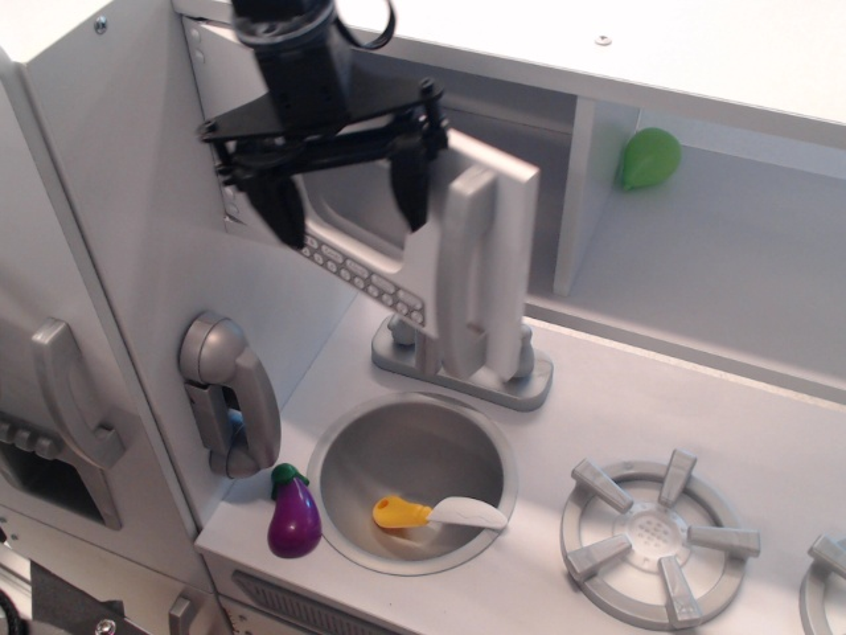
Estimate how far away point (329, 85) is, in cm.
31.1
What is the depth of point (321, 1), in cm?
29.5
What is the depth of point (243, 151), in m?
0.343
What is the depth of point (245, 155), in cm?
34.5
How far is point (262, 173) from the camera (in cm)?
34.1
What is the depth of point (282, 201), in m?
0.359
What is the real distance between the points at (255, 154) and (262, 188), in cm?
1.5
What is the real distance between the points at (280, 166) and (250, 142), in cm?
1.6
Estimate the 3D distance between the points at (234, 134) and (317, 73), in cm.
5.0
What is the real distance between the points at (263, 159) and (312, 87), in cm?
4.9
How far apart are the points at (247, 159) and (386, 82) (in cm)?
6.7
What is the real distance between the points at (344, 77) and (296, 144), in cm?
4.2
